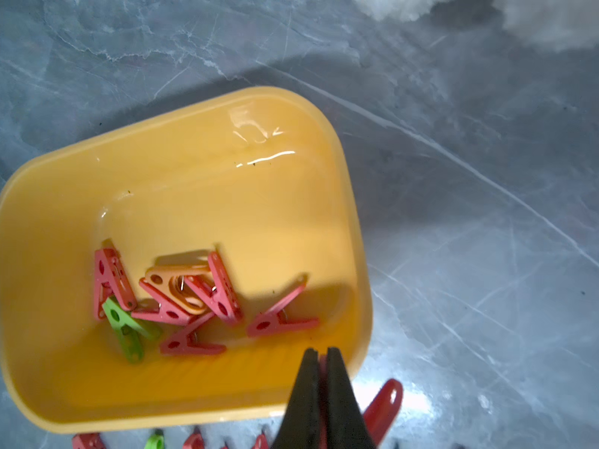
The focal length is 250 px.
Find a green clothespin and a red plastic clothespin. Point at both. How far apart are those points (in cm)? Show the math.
Green clothespin: pixel (118, 317), depth ≈ 21.4 cm
Red plastic clothespin: pixel (180, 343), depth ≈ 20.1 cm
Difference across the image ≈ 6.2 cm
Depth difference = 21.4 − 20.1 = 1.3 cm
Total distance = √(difference across the image² + depth difference²) = √(6.2² + 1.3²) = 6.3 cm
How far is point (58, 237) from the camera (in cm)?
19.6
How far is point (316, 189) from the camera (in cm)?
19.5
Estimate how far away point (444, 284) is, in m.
0.181
